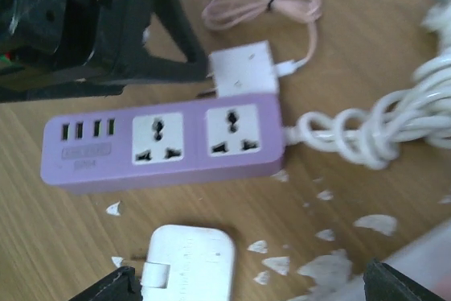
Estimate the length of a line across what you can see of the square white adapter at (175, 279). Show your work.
Actual size ≈ 5.6 cm
Edge pixels: (142, 276), (230, 285)
Apparent size = √((230 − 142)² + (285 − 276)²) = 88 px
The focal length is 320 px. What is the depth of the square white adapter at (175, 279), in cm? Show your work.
Depth = focal length × actual size ÷ apparent size = 320 × 5.6 ÷ 88 = 20.4 cm
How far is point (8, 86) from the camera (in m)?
0.13
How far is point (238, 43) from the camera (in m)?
0.26
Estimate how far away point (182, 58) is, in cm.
25.6
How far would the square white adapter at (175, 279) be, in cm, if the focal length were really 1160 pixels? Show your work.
Depth = focal length × actual size ÷ apparent size = 1160 × 5.6 ÷ 88 = 73.8 cm
